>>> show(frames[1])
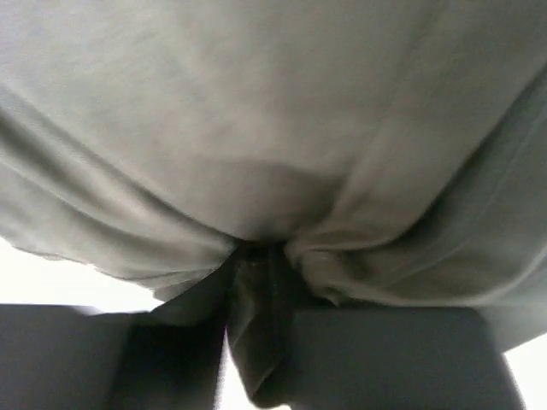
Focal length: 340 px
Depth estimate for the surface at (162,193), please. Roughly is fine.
5 inches
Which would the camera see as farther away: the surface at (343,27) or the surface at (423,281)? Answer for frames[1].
The surface at (423,281)
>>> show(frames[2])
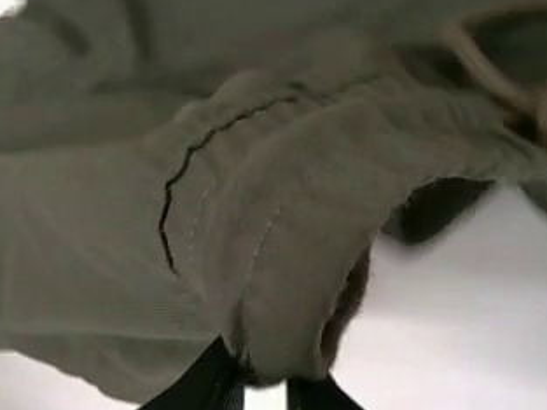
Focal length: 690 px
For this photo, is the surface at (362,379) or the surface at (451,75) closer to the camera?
The surface at (451,75)
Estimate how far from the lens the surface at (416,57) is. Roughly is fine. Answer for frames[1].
3 inches
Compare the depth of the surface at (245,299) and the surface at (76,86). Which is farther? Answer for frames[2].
The surface at (76,86)
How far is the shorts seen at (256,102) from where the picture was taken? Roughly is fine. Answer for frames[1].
4 inches
